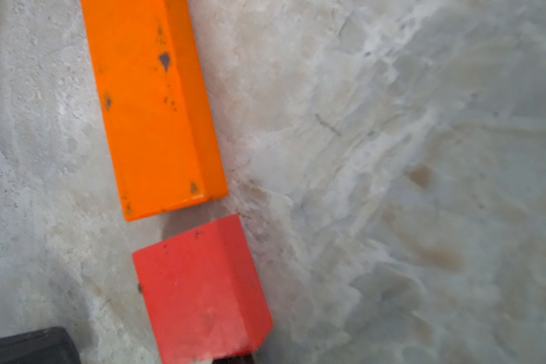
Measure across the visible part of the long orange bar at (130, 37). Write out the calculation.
Actual size ≈ 3.1 cm
Edges: (89, 46), (191, 24)
Size in pixels = √((191 − 89)² + (46 − 24)²) = 104 px
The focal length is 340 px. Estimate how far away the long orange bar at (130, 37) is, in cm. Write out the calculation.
Depth = focal length × actual size / size in pixels = 340 × 3.1 / 104 = 10.1 cm
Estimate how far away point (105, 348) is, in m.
0.122
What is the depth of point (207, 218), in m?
0.103
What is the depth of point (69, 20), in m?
0.125
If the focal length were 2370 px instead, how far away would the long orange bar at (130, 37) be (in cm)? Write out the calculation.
Depth = focal length × actual size / size in pixels = 2370 × 3.1 / 104 = 70.6 cm
